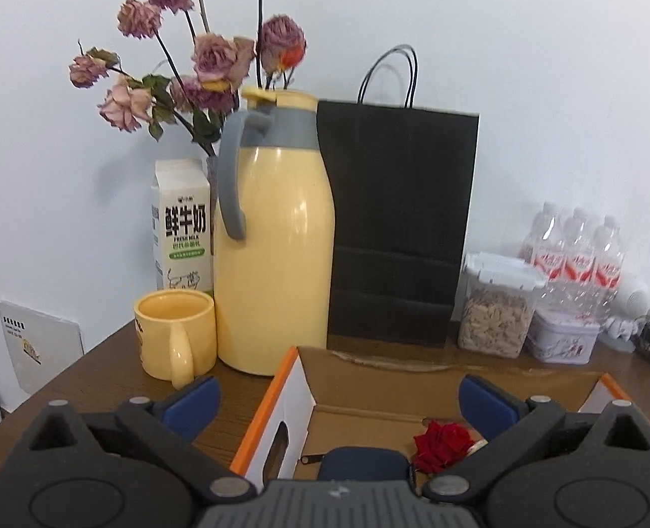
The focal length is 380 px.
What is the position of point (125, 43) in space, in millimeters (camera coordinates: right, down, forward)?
(-414, -459, 596)

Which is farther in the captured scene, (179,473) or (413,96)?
(413,96)

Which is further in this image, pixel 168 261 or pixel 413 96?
pixel 413 96

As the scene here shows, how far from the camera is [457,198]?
0.46 metres

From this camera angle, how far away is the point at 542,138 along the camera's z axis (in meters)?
0.52

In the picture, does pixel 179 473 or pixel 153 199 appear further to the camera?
pixel 153 199

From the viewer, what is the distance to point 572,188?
0.53m

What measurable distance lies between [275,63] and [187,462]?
398 mm

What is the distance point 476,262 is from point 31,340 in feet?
3.75

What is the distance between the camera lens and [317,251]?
401 millimetres

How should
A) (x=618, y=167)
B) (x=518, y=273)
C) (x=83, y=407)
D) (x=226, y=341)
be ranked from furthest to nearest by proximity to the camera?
(x=618, y=167) > (x=518, y=273) > (x=226, y=341) > (x=83, y=407)

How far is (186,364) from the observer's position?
332 mm

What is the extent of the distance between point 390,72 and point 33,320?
1.06 meters

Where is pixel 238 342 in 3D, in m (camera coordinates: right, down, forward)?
(-0.096, 0.087, 0.403)

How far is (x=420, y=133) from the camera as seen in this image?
18.03 inches

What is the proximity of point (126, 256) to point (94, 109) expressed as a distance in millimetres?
332

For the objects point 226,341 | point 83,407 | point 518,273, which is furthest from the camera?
point 518,273

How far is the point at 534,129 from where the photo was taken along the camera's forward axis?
1.700ft

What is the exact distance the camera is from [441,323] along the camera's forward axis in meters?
0.50

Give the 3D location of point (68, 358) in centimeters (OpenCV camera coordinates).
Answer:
(-69.8, 24.3, 81.5)

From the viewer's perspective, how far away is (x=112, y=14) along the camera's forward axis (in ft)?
1.91

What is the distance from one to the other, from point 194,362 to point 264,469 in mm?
193

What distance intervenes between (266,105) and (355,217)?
20.3 cm
